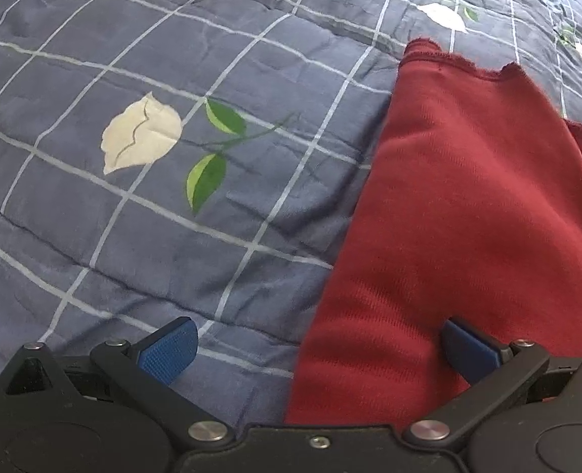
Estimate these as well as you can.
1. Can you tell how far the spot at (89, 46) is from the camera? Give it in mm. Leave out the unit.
202
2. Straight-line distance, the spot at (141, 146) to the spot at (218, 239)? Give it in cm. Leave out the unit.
6.6
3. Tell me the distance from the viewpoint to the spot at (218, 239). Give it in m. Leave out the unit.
0.182
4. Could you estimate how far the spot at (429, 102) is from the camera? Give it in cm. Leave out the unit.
18.6
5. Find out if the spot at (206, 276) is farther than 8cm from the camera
Yes.
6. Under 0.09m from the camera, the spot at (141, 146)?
No.
